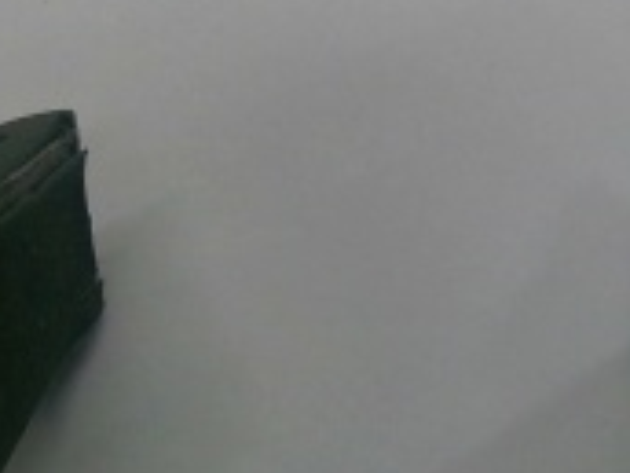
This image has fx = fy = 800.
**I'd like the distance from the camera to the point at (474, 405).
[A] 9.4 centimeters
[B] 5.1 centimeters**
[A] 9.4 centimeters

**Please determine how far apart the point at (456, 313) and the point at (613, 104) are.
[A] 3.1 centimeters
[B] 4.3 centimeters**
[B] 4.3 centimeters

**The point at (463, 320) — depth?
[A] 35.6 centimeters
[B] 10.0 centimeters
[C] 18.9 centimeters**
[B] 10.0 centimeters

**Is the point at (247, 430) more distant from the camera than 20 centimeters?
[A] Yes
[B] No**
[B] No

